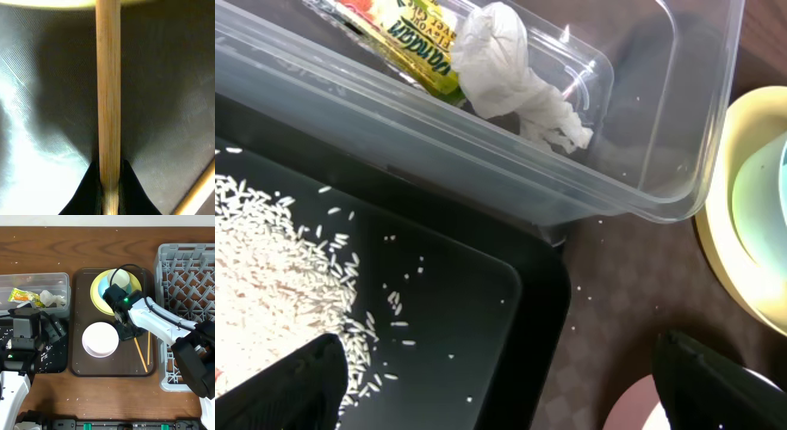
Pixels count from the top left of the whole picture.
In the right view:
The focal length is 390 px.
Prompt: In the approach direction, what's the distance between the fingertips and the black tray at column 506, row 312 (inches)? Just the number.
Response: 3.8

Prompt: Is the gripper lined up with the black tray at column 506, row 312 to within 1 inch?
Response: No

